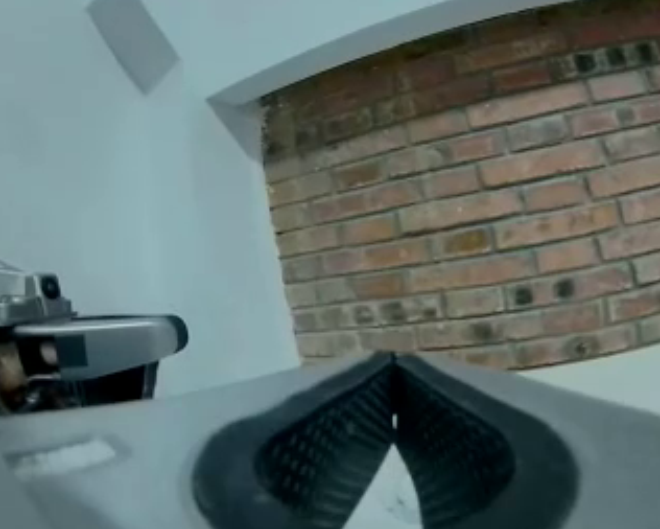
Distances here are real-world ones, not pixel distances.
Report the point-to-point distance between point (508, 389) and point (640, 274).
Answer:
About 621 mm
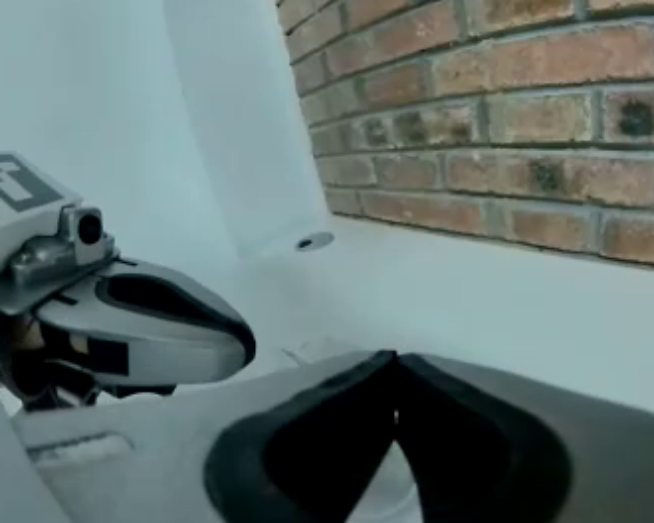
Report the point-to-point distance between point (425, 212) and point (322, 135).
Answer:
About 246 mm
